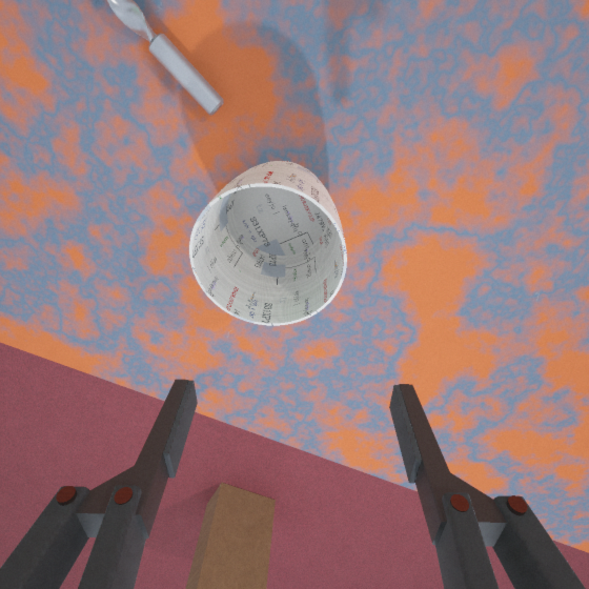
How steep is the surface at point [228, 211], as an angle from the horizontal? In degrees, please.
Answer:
79°
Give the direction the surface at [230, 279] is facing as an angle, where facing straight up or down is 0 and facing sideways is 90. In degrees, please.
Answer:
86°
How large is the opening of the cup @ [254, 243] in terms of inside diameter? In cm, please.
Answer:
7 centimetres
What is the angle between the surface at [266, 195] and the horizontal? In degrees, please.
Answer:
0°
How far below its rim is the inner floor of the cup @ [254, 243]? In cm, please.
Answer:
6 centimetres
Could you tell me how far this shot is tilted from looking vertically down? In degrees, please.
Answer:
32°
